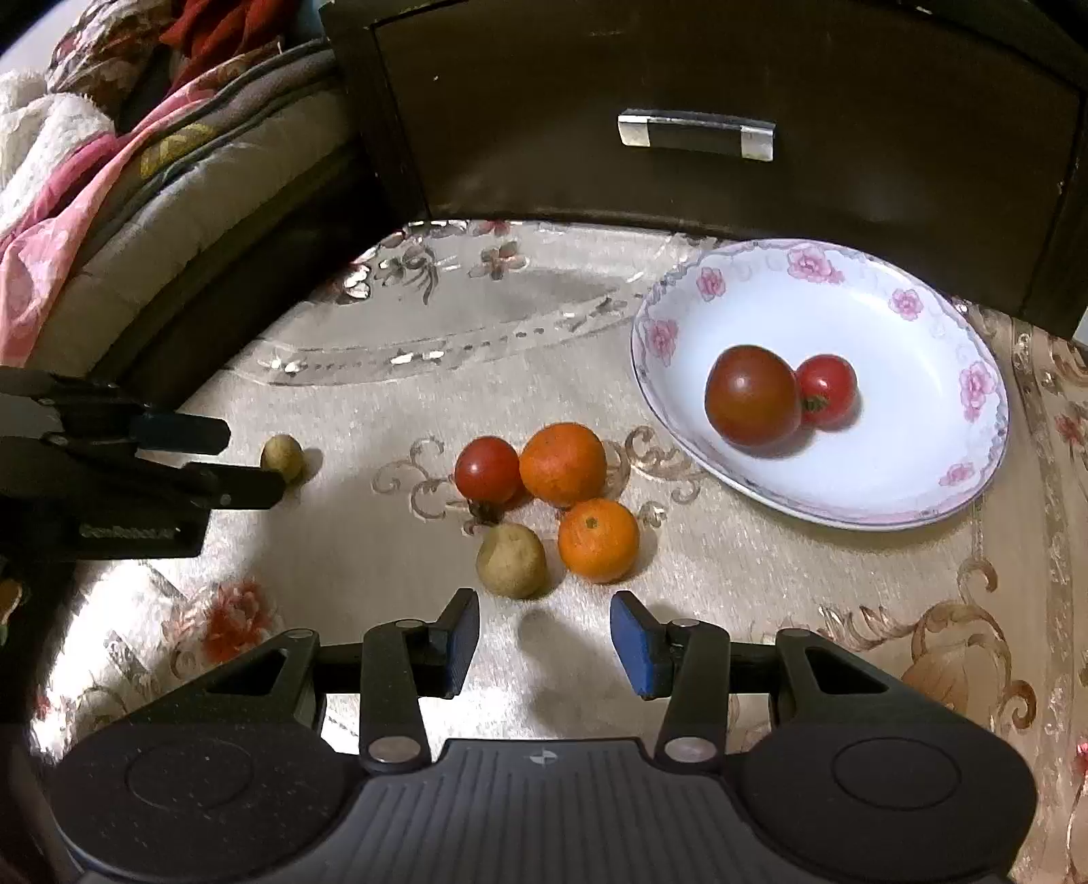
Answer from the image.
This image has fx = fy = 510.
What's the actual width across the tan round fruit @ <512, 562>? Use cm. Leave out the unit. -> 3
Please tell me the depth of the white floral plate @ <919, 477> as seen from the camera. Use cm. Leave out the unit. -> 17
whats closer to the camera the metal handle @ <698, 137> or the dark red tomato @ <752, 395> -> dark red tomato
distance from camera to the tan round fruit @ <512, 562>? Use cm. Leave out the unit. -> 18
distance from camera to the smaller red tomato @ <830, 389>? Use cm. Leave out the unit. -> 18
